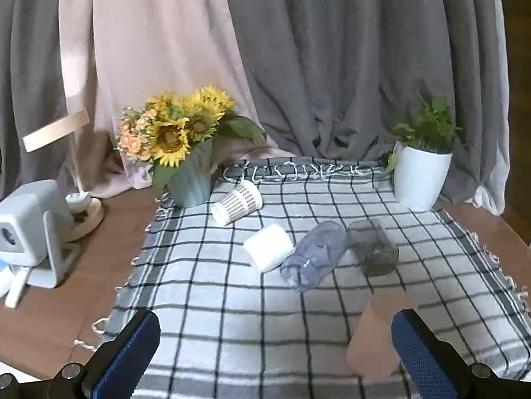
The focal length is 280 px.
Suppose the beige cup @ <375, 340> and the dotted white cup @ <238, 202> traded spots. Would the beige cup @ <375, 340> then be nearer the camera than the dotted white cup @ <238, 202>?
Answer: no
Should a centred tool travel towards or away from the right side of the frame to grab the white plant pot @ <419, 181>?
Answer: towards
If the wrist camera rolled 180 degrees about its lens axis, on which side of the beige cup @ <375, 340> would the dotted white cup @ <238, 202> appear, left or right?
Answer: right
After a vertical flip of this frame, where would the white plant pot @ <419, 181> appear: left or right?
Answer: right
